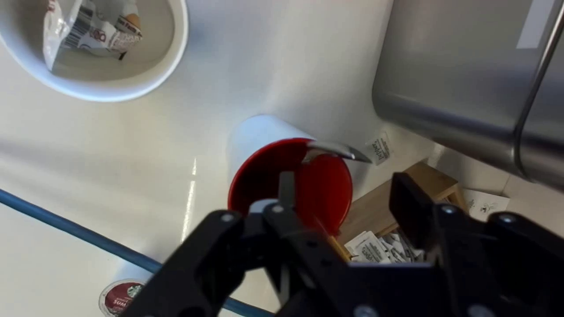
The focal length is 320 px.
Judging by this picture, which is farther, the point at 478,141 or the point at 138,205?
the point at 138,205

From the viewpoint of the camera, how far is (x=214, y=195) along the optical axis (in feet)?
1.082

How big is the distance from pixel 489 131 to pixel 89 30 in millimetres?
258

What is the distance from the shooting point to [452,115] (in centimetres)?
22.5

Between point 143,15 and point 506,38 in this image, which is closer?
point 506,38

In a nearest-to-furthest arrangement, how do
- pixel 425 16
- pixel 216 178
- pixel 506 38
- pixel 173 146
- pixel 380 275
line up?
1. pixel 380 275
2. pixel 506 38
3. pixel 425 16
4. pixel 173 146
5. pixel 216 178

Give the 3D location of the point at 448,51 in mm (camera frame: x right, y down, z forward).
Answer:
(117, -78, 232)

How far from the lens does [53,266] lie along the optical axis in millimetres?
314

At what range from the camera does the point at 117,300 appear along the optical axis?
288 millimetres

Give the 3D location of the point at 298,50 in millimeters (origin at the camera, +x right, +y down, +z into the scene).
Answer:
(13, -102, 302)

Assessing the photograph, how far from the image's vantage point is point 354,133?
0.343 m

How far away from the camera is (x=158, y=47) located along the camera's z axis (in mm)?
269

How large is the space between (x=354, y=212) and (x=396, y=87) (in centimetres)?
13.7

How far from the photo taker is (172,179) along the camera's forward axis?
31.4 centimetres

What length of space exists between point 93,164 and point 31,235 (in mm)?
90

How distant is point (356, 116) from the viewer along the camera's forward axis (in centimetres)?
33.8

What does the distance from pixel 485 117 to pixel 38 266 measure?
1.304 feet

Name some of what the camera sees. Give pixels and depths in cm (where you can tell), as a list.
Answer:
- spoon (336,150)
- mug (324,194): 25.4 cm
